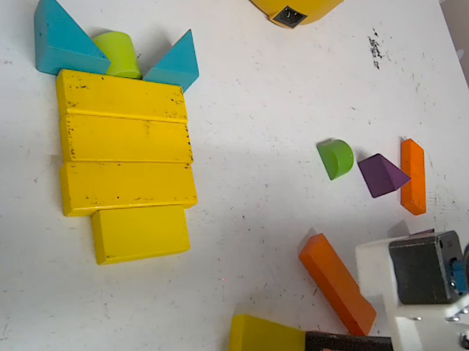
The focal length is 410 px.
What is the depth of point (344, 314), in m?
0.36
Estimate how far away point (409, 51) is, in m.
0.64
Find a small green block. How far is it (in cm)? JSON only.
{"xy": [337, 155], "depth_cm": 40.9}
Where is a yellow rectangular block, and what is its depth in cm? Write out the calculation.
Pixel: (94, 94)
Endpoints: (57, 93), (183, 98)
Apparent size = sqrt((183 - 57)^2 + (98 - 93)^2) = 126 px
Physical size: about 9.0 cm
Distance = focal length * physical size / apparent size = 410 * 9.0 / 126 = 29.3 cm
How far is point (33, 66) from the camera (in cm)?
26.9
